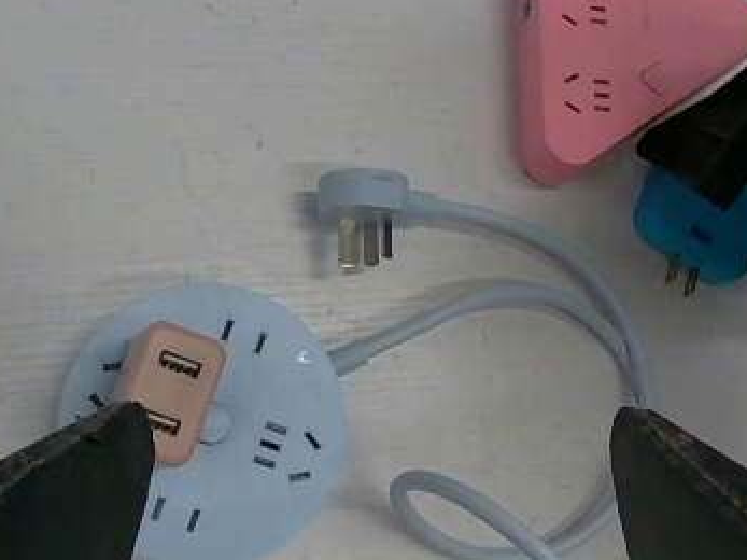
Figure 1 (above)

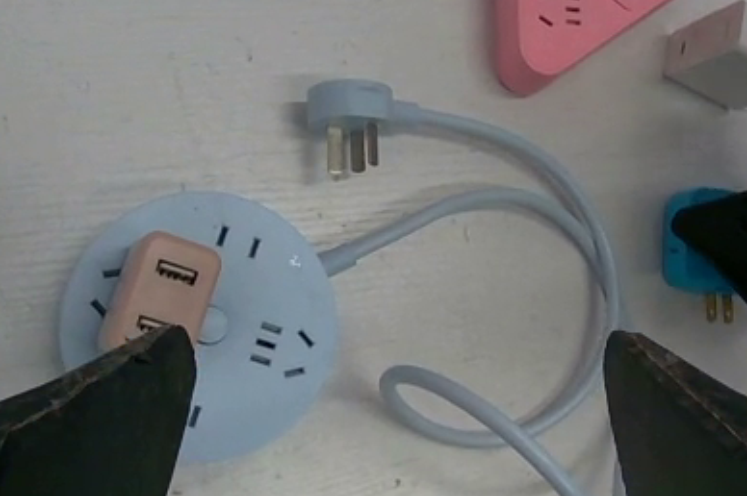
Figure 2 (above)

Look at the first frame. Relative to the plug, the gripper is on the left.
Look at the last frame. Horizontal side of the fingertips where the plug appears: left
